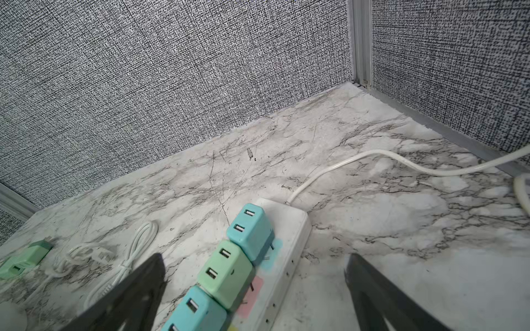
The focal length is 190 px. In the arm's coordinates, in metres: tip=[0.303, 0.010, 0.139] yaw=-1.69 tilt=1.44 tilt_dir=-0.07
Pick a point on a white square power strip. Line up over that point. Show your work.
White square power strip: at (256, 313)
Going straight down, the gripper lands: below the image
Offset right in the image ≈ -0.042 m
Offset up in the image ≈ 0.016 m
Image right, in the arm's axes = (cos(yaw), sin(yaw)) = (cos(-1.69), sin(-1.69)) = (-0.119, -0.993)
Image up, in the arm's axes = (-sin(yaw), cos(yaw)) = (0.993, -0.119)
Move = offset right × image right + offset up × image up = -0.042 × (-0.119, -0.993) + 0.016 × (0.993, -0.119) = (0.021, 0.040) m
Goal = tip + move = (0.303, 0.010) + (0.021, 0.040) = (0.324, 0.050) m
Length of the move = √(0.021² + 0.040²) = 0.045 m
Already lined up (within 0.02 m)? 0.045 ≥ 0.02, so no
